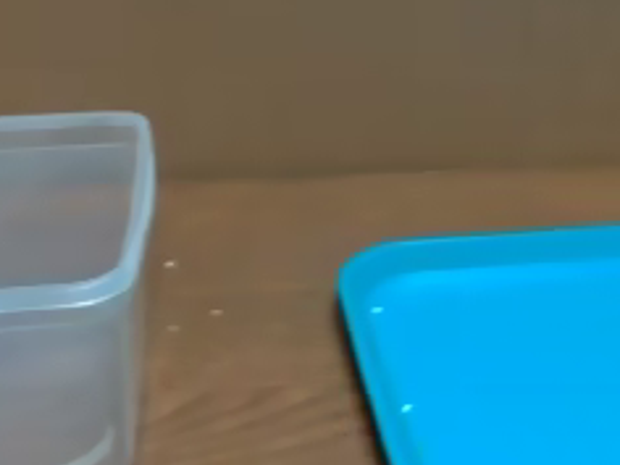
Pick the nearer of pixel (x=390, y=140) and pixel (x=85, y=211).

pixel (x=85, y=211)

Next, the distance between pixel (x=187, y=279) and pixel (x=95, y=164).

86 mm

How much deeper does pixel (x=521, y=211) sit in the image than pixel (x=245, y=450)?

206 mm

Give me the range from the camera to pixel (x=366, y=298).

457 mm

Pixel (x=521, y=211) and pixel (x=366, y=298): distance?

158 mm

